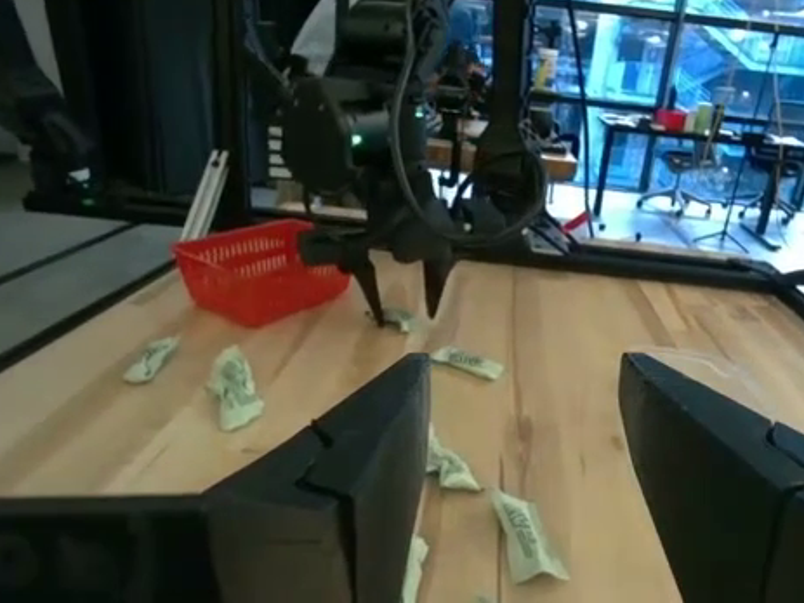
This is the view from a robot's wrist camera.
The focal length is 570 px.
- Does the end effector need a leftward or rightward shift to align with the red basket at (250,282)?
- Left, as far as I can tell.
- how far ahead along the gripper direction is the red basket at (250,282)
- Approximately 35.5 cm.
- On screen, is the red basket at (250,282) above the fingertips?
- Yes.
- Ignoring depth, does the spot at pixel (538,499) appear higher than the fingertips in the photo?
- No.
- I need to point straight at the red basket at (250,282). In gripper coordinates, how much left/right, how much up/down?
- Go 20.9 cm to the left and 10.8 cm down.
